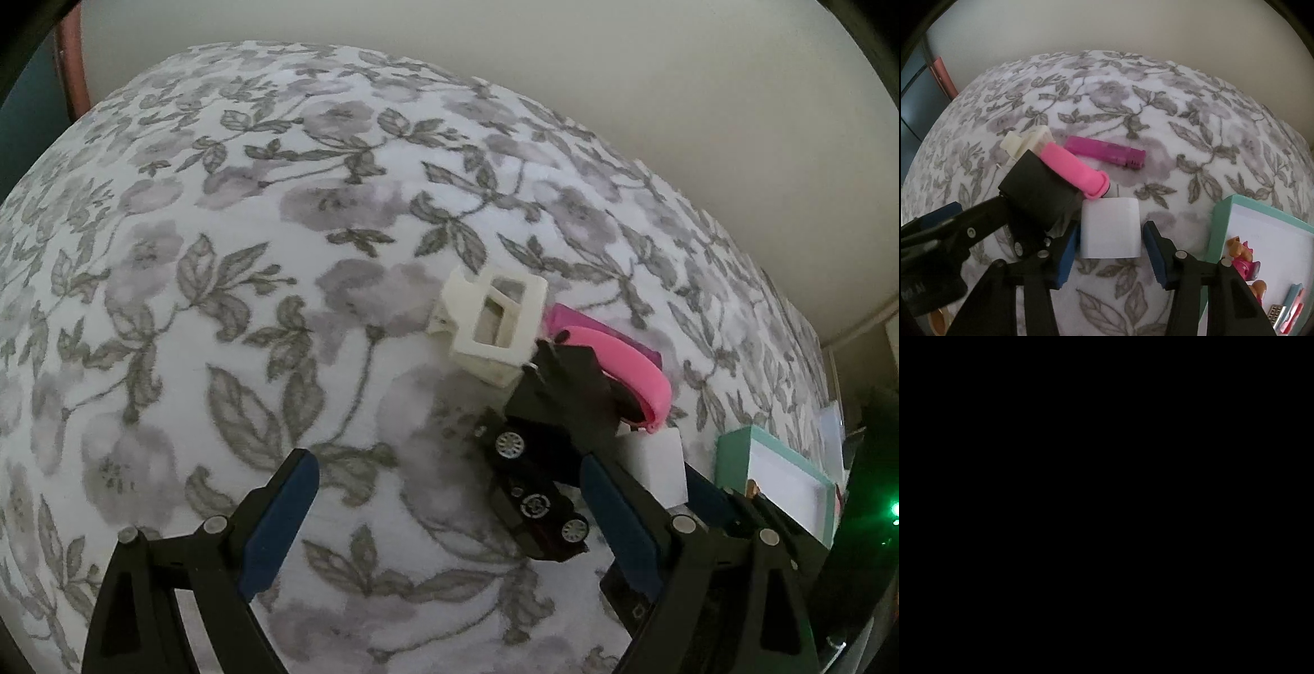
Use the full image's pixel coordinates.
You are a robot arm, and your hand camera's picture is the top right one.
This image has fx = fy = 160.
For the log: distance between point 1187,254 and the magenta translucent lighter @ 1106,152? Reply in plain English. My estimate is 4.4 inches.
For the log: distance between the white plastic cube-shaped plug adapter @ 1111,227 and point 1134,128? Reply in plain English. My estimate is 4.6 inches.
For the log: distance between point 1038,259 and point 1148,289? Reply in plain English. My estimate is 3.5 inches.
